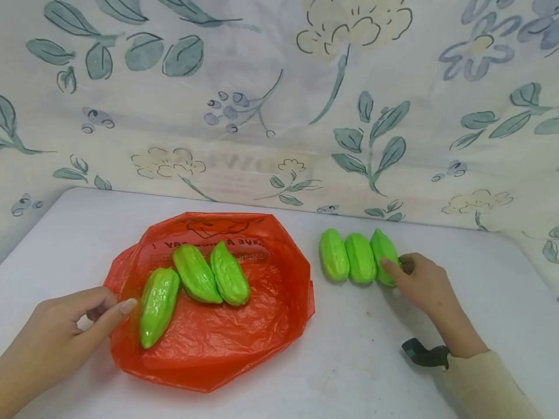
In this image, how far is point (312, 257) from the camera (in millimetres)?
547

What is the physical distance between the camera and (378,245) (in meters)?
0.544

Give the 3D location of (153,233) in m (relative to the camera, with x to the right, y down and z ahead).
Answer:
(-0.175, 0.038, 0.395)

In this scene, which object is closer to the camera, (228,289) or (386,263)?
(228,289)

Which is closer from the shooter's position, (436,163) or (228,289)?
(228,289)

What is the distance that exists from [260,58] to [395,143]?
0.865ft

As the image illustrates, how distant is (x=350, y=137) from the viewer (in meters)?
0.465

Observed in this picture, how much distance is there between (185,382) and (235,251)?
236mm

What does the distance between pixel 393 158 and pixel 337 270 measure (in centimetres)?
23.9

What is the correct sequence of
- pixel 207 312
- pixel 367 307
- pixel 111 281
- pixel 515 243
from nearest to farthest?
pixel 111 281 → pixel 207 312 → pixel 367 307 → pixel 515 243

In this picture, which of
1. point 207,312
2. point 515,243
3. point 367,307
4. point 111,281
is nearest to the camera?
point 111,281

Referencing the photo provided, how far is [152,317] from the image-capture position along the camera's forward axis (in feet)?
1.266

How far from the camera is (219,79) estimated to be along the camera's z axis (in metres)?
0.399

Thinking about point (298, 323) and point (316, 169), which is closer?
point (298, 323)

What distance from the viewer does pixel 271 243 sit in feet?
1.628

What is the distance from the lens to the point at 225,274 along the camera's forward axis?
44.5 centimetres

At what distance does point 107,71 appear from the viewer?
39.5cm

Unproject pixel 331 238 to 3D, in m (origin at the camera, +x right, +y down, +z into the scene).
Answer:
(0.100, 0.061, 0.535)

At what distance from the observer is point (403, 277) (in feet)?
1.487

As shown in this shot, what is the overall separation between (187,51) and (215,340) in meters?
0.440

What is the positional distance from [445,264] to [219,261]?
423 millimetres

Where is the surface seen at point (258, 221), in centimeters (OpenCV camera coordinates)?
(-3.6, 2.3, 48.4)

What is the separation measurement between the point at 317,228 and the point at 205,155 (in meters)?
0.288
